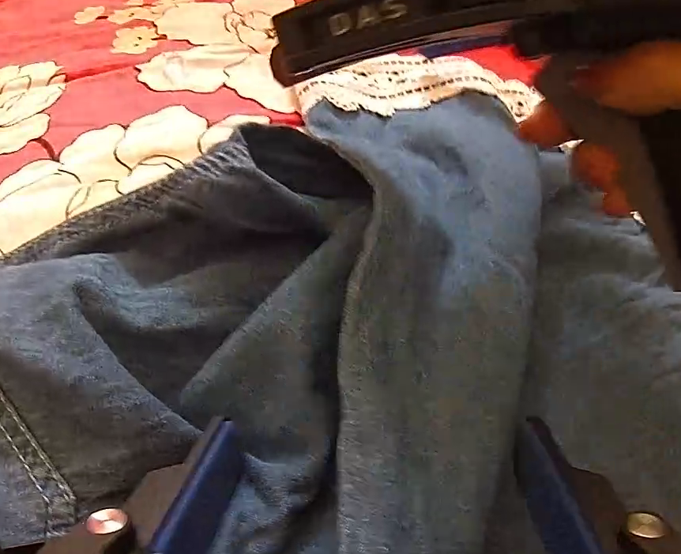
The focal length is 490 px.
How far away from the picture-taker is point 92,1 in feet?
0.91

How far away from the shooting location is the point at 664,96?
89mm

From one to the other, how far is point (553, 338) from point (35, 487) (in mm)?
161

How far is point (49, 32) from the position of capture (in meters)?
0.24

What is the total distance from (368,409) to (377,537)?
28mm

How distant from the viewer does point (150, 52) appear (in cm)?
24.2

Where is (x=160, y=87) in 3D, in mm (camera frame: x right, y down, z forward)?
(-91, -96, 221)

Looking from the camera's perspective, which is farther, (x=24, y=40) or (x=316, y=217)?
(x=24, y=40)

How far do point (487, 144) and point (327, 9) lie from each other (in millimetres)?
93

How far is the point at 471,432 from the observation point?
107 mm

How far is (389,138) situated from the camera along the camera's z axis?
0.19 m

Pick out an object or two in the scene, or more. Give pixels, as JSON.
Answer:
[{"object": "blue lace-hemmed pants", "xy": [295, 308]}]

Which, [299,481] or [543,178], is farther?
[543,178]

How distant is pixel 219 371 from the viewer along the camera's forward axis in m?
0.11

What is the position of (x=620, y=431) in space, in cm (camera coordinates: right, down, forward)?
(9.6, 5.3, 14.2)

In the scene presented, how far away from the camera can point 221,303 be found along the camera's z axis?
0.425ft

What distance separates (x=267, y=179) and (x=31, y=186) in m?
0.11

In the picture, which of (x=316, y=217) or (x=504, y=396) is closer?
(x=504, y=396)
